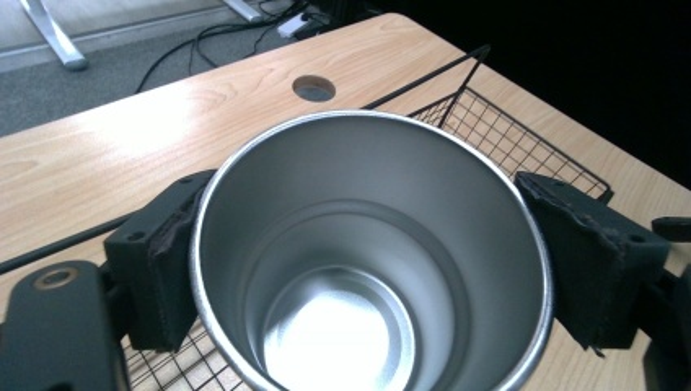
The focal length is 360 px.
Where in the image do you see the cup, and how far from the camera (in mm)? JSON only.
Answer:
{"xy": [367, 245], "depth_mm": 114}

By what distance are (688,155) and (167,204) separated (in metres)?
0.893

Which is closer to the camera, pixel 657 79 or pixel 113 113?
pixel 113 113

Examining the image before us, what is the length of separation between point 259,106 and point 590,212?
336mm

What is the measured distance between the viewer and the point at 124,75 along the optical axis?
1.303 metres

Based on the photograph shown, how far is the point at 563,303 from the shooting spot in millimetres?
78

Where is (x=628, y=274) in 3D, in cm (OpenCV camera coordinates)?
(5.2, 1.4, 6.4)

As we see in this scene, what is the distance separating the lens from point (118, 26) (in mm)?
1469

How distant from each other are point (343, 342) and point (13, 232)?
0.266m

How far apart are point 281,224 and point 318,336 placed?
37 mm

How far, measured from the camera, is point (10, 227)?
244 mm

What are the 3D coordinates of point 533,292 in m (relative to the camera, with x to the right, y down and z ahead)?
(0.040, 0.021, 0.075)

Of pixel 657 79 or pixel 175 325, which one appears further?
pixel 657 79

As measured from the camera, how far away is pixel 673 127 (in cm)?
66.3

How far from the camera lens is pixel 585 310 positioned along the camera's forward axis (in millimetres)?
71

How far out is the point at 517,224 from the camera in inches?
3.29

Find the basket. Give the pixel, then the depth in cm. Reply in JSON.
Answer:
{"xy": [506, 139], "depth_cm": 39.8}

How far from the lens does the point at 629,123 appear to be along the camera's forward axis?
0.718m

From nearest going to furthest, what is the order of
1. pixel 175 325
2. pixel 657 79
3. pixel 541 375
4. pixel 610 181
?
pixel 175 325
pixel 541 375
pixel 610 181
pixel 657 79
